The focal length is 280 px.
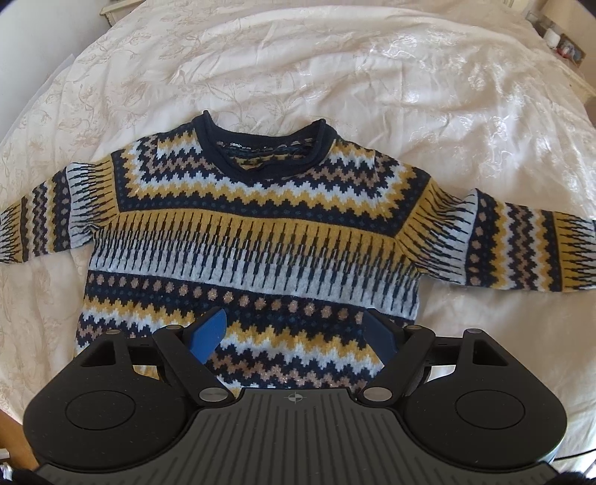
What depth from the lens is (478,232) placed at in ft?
0.911

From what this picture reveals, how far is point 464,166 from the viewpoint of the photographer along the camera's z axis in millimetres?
316

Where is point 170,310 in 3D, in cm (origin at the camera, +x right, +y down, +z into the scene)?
(-13.0, 6.5, 26.6)

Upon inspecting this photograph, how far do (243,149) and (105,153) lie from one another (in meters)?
0.218

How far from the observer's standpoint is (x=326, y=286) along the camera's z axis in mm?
272

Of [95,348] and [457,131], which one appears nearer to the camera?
[95,348]

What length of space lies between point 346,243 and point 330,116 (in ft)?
0.617

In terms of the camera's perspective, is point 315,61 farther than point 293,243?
Yes

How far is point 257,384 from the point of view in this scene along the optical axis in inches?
9.40

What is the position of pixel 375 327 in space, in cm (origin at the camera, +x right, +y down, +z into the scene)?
(3.7, 3.6, 11.9)

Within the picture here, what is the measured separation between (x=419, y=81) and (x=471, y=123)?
4.45 inches

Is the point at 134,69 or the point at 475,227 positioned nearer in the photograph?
the point at 475,227

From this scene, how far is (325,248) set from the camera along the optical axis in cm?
28.7

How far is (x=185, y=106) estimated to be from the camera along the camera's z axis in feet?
1.145

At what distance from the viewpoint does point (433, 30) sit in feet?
1.508

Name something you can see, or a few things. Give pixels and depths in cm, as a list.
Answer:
- white embroidered bedspread [372,82]: 36.2 cm
- small knitted sweater [260,238]: 29.4 cm

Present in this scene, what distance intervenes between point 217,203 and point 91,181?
0.200 meters

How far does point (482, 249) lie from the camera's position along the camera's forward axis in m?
0.272
